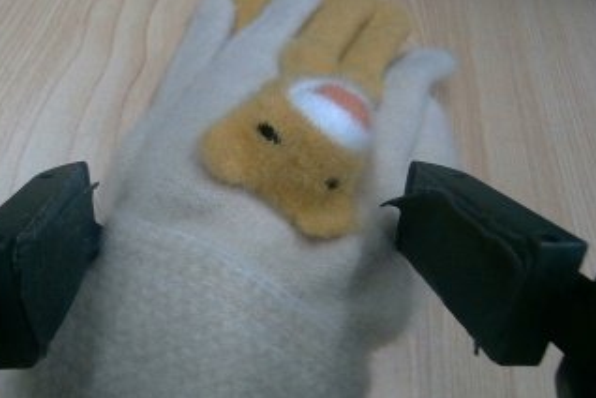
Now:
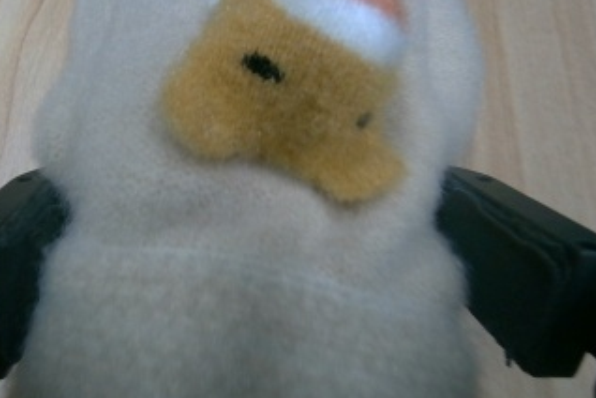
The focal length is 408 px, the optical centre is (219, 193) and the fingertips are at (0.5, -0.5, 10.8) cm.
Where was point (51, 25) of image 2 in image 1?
[146, 90]
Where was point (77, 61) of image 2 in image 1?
[159, 106]
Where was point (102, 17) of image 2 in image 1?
[184, 82]
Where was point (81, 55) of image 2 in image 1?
[163, 103]
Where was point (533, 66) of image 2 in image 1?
[506, 165]
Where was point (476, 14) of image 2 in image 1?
[467, 121]
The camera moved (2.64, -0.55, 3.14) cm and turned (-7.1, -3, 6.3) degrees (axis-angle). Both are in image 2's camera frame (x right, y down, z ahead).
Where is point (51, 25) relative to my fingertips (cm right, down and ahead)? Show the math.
Match in image 1: (146, 90)
Lens distortion: small
Corrected for the turn = (146, 90) rotated by (7.1, 3, -6.3) degrees = (151, 43)
Shift in x = 151 - 51 = 100 px
Pixels from centre = 151 - 219 = -68 px
Depth = (focal length × move right - pixels from centre × move ahead) / shift = (408 × 2.64 - (-68) × 3.14) / 100 = (1077.12 - (-213.52)) / 100 = 1290.64 / 100 = 12.9 cm
Right of the camera = (x - centre x) × depth / focal length = (51 - 219) × 12.9 / 408 = -5.3 cm
Down from the camera = (y - centre y) × depth / focal length = (25 - 193) × 12.9 / 408 = -5.3 cm
Offset = (right, down, depth) - fingertips = (-5.3, -5.3, 12.9) - (0.5, -0.5, 10.8) = (-5.8, -4.8, 2.1) cm
Between the fingers? no
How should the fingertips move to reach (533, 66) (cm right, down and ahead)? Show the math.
Match in image 1: (506, 165)
Lens distortion: small, but the parallax is too slight for a reliable depth
Depth by eye ≈ 12.3 cm
Right of the camera ≈ 9.6 cm
Down from the camera ≈ -3.9 cm
Offset = (right, down, depth) - fingertips = (9.6, -3.9, 12.3) - (0.5, -0.5, 10.8) = (9.1, -3.4, 1.5) cm
Between the fingers? no
